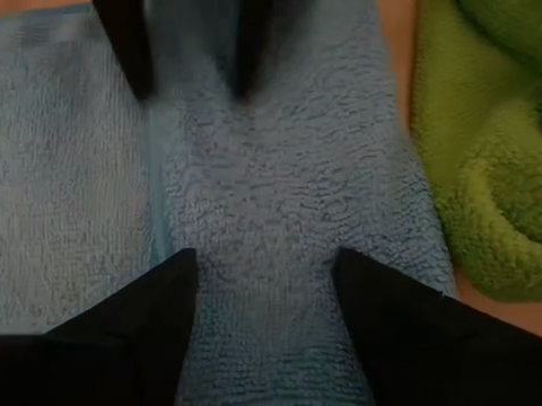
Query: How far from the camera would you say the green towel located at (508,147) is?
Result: 0.101 meters
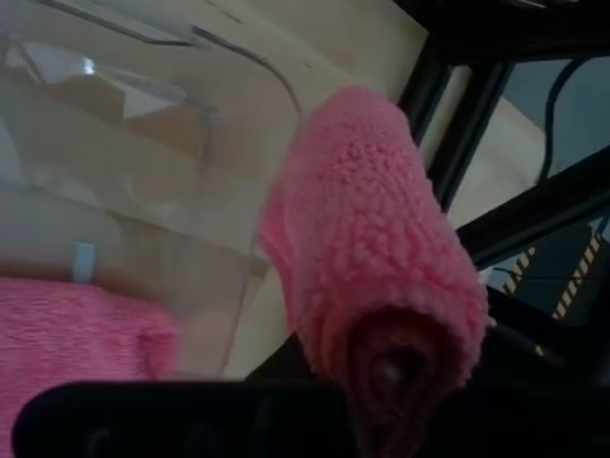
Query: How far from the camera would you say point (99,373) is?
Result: 0.222 meters
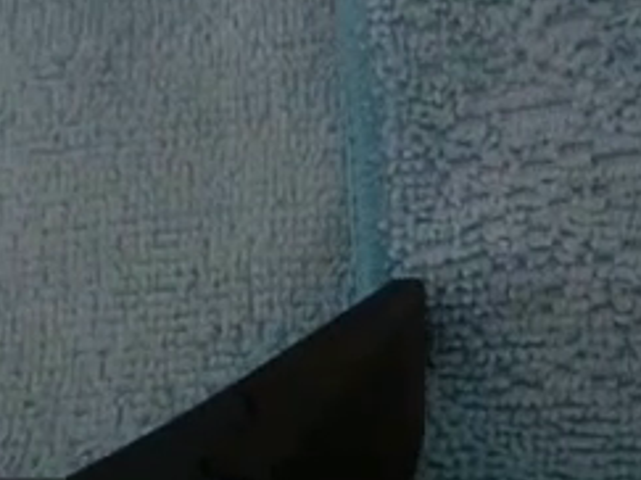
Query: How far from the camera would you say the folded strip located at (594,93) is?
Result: 0.107 meters
